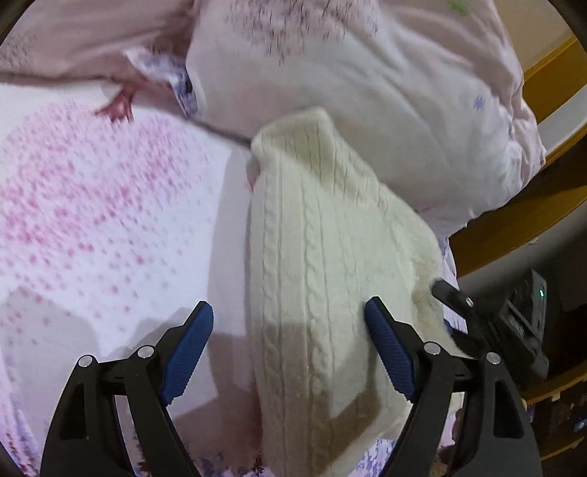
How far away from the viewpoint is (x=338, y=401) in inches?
3.38

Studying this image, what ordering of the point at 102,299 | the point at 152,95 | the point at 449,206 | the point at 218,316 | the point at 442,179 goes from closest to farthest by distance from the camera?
the point at 102,299 → the point at 218,316 → the point at 152,95 → the point at 442,179 → the point at 449,206

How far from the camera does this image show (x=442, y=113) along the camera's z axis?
158 millimetres

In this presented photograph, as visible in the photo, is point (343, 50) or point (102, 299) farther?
point (343, 50)

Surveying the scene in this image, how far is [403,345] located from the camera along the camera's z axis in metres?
0.08

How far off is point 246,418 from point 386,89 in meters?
0.24

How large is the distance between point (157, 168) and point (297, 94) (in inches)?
4.52

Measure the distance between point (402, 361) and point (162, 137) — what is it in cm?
19.9

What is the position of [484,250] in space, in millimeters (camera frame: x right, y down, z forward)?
(1302, 76, 1204)

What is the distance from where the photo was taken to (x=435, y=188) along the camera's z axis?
23.1 centimetres

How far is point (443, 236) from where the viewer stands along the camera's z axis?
0.39 m

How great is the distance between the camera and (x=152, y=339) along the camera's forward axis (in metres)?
0.09

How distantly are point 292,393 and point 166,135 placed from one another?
18.6cm

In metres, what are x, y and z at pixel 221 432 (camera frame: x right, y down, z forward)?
(-0.039, 0.105, 0.090)

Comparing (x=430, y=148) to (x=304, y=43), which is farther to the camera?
(x=430, y=148)

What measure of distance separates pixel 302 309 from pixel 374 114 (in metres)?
0.16

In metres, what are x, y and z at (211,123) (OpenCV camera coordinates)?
(-0.071, -0.100, 0.179)

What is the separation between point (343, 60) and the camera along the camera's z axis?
0.13 metres

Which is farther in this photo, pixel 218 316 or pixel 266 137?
pixel 266 137

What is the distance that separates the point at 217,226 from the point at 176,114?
0.379 ft

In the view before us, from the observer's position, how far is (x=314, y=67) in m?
0.14

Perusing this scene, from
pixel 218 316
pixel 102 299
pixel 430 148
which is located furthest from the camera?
pixel 430 148

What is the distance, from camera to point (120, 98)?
0.14m
